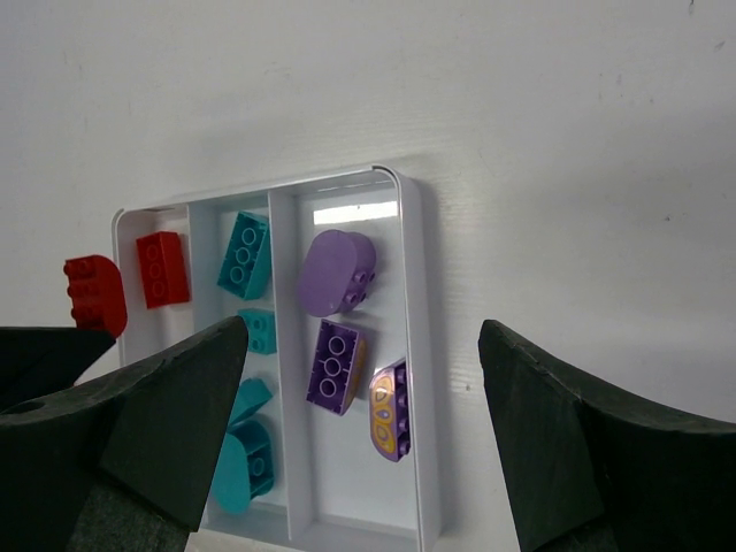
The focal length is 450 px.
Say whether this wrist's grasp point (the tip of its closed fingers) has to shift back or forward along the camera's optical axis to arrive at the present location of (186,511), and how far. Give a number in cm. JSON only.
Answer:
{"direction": "back", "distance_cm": 4.6}

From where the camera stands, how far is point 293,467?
34.4cm

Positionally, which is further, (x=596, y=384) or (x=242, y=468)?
(x=242, y=468)

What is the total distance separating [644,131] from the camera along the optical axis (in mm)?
268

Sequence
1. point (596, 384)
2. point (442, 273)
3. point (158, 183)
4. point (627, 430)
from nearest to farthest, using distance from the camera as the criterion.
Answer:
1. point (627, 430)
2. point (596, 384)
3. point (442, 273)
4. point (158, 183)

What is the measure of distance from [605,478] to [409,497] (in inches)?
11.54

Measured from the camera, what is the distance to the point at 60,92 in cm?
48.0

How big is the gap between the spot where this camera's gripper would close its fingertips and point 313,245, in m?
0.176

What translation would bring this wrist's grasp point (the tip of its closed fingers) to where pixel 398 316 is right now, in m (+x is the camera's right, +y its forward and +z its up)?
(0.021, 0.179, -0.013)

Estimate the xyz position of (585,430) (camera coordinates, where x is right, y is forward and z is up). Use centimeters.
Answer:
(3.4, 7.3, -2.6)

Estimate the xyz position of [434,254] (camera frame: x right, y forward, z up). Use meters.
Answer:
(0.040, 0.320, 0.013)

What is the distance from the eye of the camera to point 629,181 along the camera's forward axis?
27.1cm

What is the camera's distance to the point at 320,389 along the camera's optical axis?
33.0 cm

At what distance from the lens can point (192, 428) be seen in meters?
0.106

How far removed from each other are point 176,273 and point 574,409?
37.6 centimetres

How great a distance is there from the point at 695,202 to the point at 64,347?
40.0 centimetres

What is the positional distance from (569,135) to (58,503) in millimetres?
302

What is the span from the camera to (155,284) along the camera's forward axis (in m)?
0.391

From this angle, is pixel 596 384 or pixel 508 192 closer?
pixel 596 384

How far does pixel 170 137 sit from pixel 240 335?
1.128ft

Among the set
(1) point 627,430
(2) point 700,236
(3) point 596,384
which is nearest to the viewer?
(1) point 627,430

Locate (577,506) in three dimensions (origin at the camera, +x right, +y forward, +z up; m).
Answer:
(0.034, 0.076, -0.040)

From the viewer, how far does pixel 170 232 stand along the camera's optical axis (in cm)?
39.5

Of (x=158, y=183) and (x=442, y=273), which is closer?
(x=442, y=273)

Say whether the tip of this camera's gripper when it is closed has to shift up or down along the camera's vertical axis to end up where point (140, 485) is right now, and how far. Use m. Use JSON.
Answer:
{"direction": "down", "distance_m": 0.021}

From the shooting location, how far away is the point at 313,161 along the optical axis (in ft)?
1.172

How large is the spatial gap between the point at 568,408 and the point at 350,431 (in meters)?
0.289
